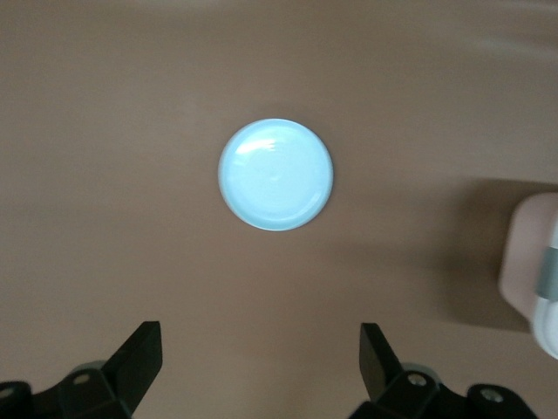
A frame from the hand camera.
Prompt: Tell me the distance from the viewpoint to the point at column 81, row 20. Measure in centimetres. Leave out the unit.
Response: 57.4

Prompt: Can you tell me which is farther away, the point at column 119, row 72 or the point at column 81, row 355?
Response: point at column 81, row 355

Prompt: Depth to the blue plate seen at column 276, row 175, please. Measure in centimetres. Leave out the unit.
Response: 57.7

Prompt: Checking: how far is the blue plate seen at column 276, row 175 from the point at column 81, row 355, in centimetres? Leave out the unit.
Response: 53.2

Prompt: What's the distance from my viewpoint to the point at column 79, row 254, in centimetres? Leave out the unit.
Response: 63.6

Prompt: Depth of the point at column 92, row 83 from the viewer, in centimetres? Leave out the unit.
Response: 58.7

